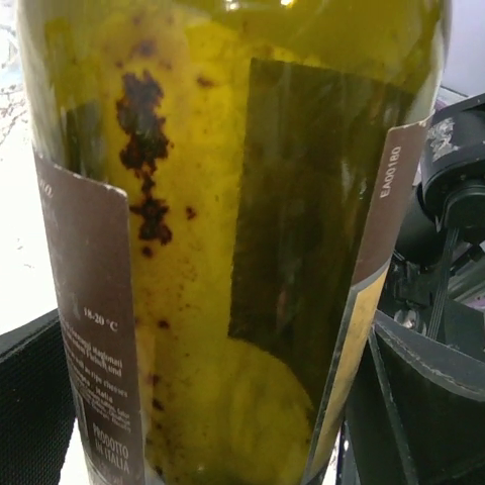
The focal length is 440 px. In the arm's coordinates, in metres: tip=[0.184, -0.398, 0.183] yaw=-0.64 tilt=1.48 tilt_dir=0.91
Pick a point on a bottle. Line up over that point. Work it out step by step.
Bottle: at (219, 106)
Spot straight below the gripper: (156, 420)
Offset right in the picture ~ -0.020 m (measured in the arm's xy plane; from this camera angle, the point appears right of the landing spot)
Offset up in the picture ~ -0.022 m (measured in the arm's xy plane; from this camera angle, the point appears above the landing spot)
Picture right, in the arm's axes = (cos(yaw), sin(yaw)) = (cos(-0.64), sin(-0.64)) = (0.802, -0.597)
Picture up, in the arm's axes = (-sin(yaw), cos(yaw)) = (0.597, 0.802)
Move = offset right * picture right + offset up * picture up = -0.020 * (0.802, -0.597) + (-0.022) * (0.597, 0.802) = (-0.029, -0.006) m
Goal = tip + move = (0.184, -0.398) + (-0.029, -0.006) = (0.155, -0.404) m
Distance to move = sqrt((-0.029)**2 + (-0.006)**2) = 0.030 m
Lined up before the move (within 0.02 m)? 0.030 >= 0.02, so no
